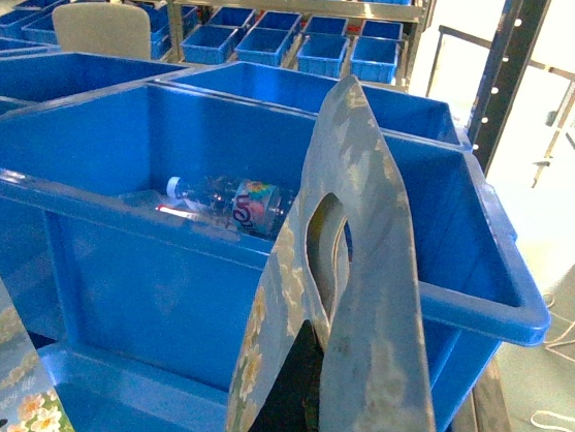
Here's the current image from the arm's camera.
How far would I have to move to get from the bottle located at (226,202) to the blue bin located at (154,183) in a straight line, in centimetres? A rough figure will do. 17 centimetres
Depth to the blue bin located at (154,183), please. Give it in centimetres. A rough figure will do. 65 centimetres
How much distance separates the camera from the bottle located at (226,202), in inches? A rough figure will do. 22 inches
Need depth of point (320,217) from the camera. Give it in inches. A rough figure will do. 4 inches
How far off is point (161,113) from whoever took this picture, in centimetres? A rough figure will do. 62 centimetres
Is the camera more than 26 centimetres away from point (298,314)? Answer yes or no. no
